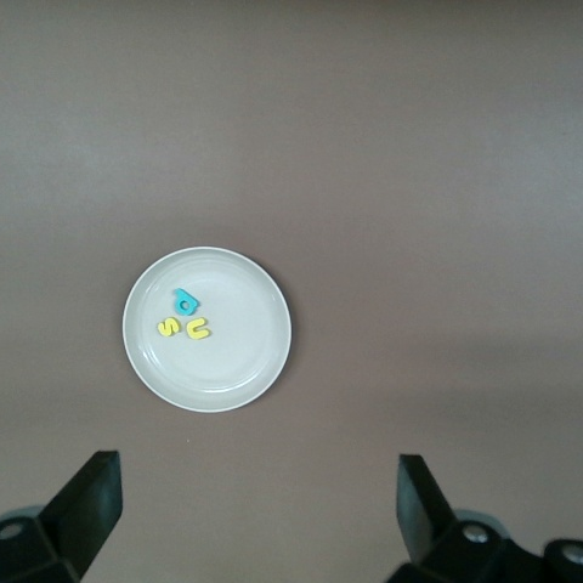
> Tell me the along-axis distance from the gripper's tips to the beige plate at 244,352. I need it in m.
0.40 m
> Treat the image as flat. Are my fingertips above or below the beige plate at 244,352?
below
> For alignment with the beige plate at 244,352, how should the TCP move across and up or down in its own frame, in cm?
5 cm to the left, 6 cm down
